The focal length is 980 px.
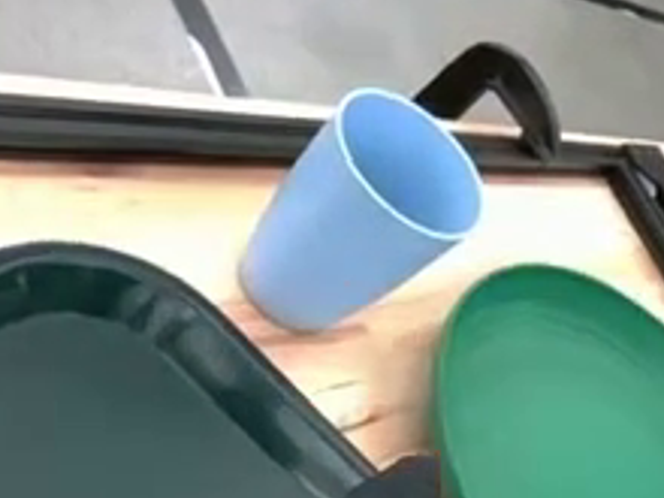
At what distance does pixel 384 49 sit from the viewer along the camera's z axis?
243.7 centimetres

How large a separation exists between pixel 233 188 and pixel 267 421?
0.14 metres

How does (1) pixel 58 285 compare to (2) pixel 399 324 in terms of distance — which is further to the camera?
(2) pixel 399 324

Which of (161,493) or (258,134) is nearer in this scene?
(161,493)

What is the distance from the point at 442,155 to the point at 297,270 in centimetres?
8.6

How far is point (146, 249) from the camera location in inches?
18.57

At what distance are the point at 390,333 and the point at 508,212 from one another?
0.18 meters

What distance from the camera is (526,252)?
0.65m

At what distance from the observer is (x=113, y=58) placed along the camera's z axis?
1866mm

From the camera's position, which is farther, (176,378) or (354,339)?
(354,339)

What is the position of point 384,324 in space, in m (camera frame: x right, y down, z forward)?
(0.029, 0.040, 0.529)

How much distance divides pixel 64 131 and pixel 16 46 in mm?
1366

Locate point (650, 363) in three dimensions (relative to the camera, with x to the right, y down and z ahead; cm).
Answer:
(20.6, 7.4, 61.3)

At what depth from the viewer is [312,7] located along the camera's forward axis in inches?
92.93

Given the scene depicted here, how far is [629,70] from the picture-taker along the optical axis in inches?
130.56

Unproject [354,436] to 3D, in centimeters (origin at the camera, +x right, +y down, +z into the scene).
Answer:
(1.1, 8.8, 47.0)

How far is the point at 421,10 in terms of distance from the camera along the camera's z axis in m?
2.67

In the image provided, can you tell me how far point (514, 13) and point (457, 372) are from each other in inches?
105.68

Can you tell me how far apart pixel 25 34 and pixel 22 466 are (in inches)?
59.69

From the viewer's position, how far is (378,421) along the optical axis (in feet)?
1.59

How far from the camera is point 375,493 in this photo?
0.09 meters
